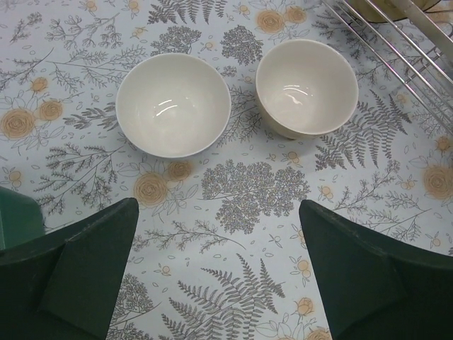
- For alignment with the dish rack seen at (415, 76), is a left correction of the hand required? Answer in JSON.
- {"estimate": false}
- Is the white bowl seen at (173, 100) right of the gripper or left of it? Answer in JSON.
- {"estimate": "left"}
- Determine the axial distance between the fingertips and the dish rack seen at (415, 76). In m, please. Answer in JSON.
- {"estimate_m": 0.241}
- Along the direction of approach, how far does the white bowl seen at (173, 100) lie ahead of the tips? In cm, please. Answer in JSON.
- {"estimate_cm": 19.2}
